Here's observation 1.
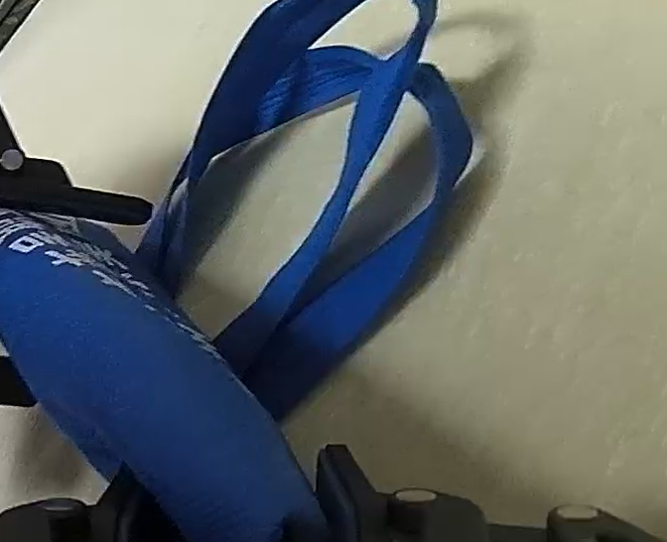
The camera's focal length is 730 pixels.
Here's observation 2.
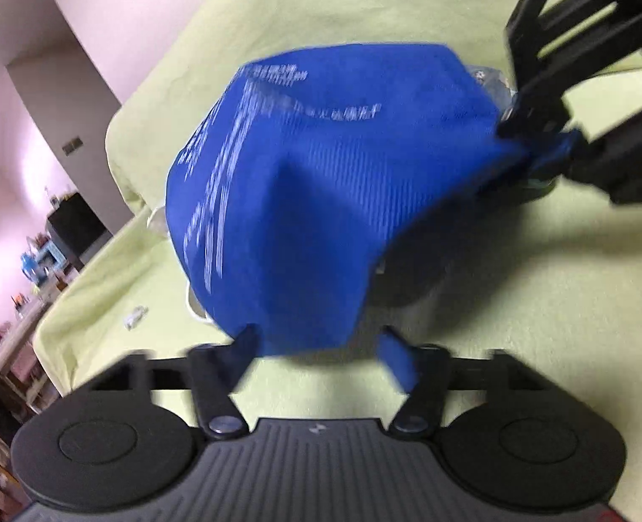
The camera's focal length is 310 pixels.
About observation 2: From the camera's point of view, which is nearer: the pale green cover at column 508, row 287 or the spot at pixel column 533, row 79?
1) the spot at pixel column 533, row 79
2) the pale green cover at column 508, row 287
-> 1) the spot at pixel column 533, row 79
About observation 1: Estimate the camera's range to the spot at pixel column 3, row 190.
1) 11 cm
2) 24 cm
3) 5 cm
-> 2) 24 cm
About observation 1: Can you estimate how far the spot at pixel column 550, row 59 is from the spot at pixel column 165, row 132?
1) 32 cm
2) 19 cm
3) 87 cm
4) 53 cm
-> 2) 19 cm
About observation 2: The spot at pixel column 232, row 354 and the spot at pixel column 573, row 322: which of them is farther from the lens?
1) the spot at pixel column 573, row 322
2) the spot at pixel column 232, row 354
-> 1) the spot at pixel column 573, row 322
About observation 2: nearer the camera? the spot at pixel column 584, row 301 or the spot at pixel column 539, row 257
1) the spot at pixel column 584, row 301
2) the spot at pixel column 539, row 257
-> 1) the spot at pixel column 584, row 301
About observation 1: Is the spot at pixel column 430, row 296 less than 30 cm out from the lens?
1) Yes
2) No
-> 1) Yes
